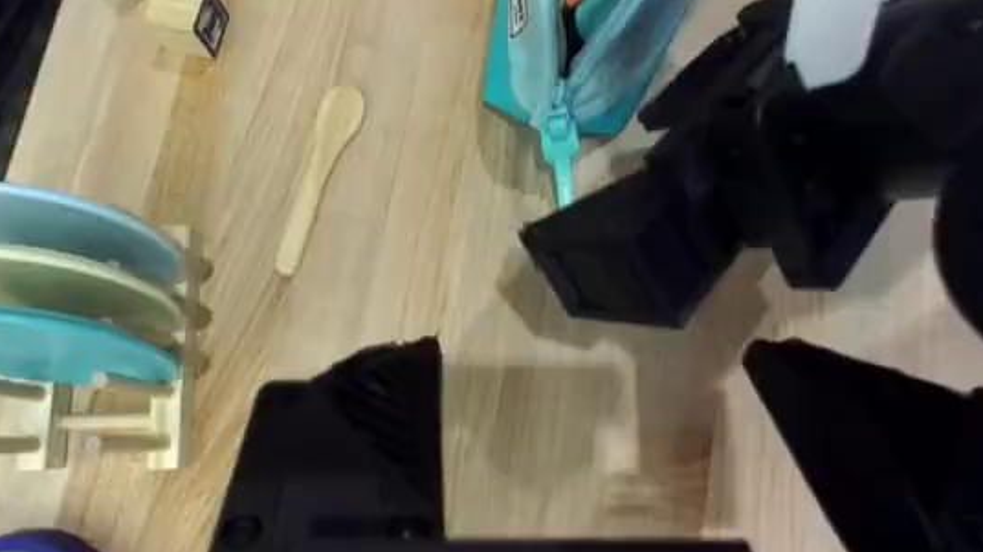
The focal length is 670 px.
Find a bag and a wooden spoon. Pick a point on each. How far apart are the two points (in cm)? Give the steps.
Bag: pixel (573, 99), depth ≈ 31.6 cm
Wooden spoon: pixel (342, 109), depth ≈ 37.0 cm
Gap across the image ≈ 11.8 cm
Depth gap = 37.0 - 31.6 = 5.4 cm
Total distance = sqrt(gap across the image^2 + depth gap^2) = sqrt(11.8^2 + 5.4^2) = 13.0 cm
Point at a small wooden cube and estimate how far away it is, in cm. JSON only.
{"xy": [186, 13], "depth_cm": 36.1}
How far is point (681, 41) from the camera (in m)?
0.366
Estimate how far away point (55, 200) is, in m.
0.256
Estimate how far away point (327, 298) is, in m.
0.355
